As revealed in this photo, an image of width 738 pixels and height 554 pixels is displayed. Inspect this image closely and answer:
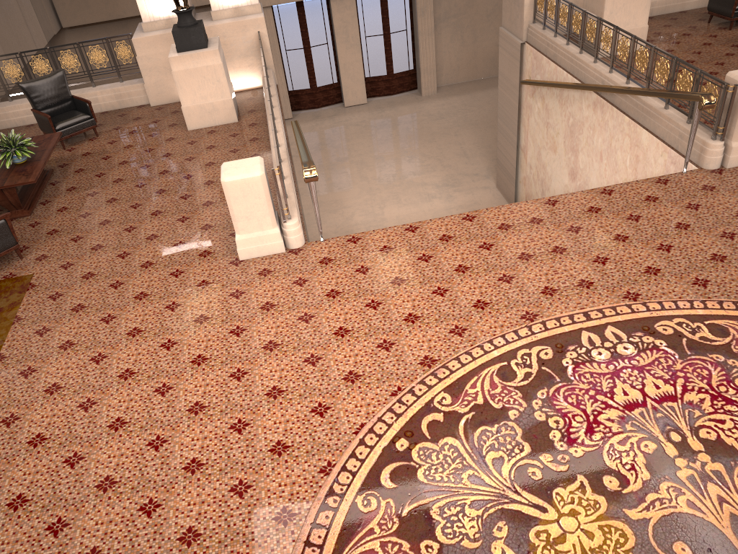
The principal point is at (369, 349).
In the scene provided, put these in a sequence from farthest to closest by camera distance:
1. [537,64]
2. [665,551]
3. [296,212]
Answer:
[537,64] → [296,212] → [665,551]

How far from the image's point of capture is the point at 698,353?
4408 millimetres

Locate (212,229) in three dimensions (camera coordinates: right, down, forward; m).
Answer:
(-1.62, -1.25, 6.56)

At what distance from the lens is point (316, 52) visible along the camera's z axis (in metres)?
16.4

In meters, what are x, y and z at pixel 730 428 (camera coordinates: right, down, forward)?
(2.22, 0.48, 3.89)

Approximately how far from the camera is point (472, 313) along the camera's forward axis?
5.02 metres

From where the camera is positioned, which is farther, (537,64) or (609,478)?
(537,64)

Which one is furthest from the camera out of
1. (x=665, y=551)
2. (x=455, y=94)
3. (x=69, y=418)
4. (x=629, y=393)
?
(x=455, y=94)

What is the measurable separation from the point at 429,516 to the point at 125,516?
1856mm

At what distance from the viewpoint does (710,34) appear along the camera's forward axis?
9.33 m

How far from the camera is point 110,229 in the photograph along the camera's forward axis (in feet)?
22.4

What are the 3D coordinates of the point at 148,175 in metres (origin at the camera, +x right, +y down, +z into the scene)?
(-2.70, -2.14, 7.79)

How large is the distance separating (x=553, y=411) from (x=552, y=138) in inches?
271

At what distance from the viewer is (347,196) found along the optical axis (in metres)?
13.2

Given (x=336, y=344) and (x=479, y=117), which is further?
(x=479, y=117)

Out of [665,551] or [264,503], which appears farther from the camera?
[264,503]

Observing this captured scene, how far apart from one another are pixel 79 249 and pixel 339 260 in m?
2.82

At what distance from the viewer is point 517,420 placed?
414 cm

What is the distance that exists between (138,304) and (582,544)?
4.16 meters

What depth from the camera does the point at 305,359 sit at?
15.8 feet

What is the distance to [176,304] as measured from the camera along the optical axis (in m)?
5.59

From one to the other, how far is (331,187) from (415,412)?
10207 millimetres

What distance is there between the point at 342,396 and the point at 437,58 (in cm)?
1521
